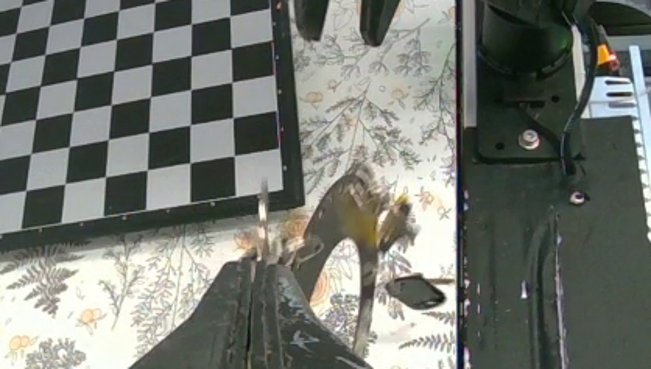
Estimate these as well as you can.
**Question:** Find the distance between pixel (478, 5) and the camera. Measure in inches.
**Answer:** About 22.2 in.

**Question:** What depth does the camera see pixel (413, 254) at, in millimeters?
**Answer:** Somewhere near 477 mm.

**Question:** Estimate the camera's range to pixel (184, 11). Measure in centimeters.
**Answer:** It's about 60.0 cm away.

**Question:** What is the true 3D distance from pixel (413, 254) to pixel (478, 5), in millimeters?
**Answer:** ~224 mm

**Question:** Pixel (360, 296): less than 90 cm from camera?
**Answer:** Yes.

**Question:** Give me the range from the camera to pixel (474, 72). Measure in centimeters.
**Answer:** I'd say 53.9 cm.

